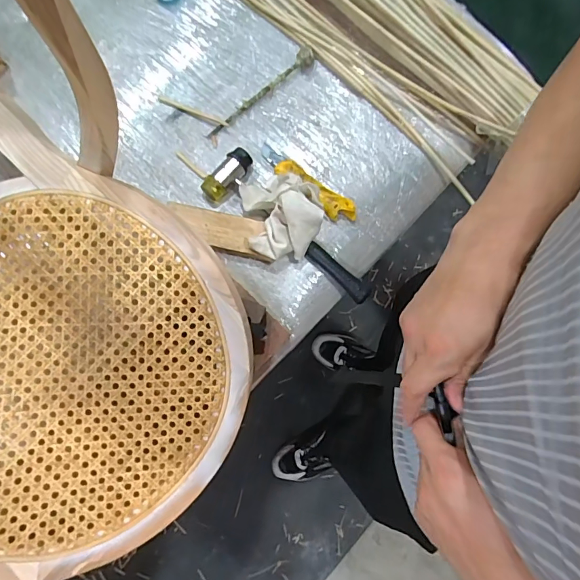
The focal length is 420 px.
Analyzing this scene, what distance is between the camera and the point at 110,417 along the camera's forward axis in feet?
1.600

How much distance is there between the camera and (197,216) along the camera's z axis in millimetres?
574

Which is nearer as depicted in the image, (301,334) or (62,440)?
(62,440)

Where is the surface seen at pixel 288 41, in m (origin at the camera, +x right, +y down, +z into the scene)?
(-0.002, -0.400, 0.651)

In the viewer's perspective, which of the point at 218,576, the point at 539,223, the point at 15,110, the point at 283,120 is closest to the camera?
the point at 539,223

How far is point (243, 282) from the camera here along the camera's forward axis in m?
0.593

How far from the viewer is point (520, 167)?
33.3cm

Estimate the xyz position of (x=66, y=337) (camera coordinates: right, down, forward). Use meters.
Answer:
(-0.259, 0.054, 0.478)

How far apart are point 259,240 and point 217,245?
6.1 cm

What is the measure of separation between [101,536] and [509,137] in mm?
740

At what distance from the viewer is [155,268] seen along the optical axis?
1.555ft

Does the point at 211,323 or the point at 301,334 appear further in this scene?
the point at 301,334

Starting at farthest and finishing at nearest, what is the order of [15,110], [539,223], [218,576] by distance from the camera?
[218,576]
[15,110]
[539,223]

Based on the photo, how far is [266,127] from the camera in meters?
0.624

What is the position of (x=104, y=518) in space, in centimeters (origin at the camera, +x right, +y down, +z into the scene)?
(-21.4, 26.2, 48.5)

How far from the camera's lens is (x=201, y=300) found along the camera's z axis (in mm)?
481

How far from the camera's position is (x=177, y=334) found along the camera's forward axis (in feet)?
1.587

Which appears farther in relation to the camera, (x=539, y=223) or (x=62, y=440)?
(x=62, y=440)

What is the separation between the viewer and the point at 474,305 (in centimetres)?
33.1

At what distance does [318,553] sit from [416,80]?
49.33 inches

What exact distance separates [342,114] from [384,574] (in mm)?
1258

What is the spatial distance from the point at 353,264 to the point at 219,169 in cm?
23.8

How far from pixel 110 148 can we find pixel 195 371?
0.269 meters
